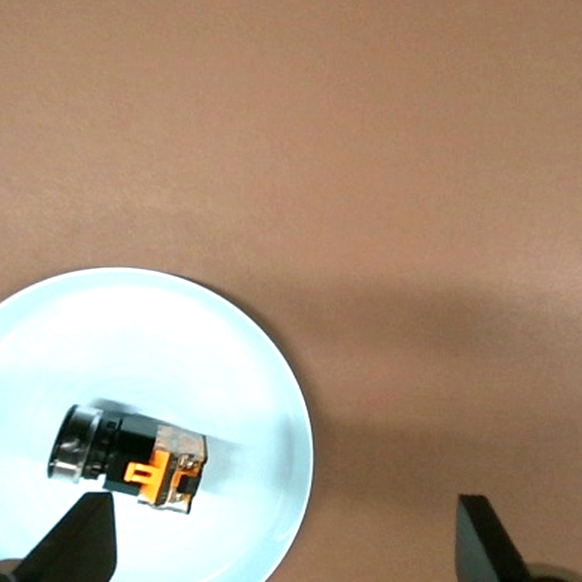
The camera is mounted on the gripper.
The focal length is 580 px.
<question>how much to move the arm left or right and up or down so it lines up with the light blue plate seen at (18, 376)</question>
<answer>Left by 14.0 centimetres, up by 1.7 centimetres</answer>
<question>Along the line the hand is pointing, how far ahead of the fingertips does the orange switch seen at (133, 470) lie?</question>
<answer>9.2 centimetres</answer>
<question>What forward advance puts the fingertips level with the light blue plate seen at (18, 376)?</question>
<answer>12.3 centimetres</answer>
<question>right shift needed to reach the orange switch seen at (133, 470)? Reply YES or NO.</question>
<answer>NO</answer>
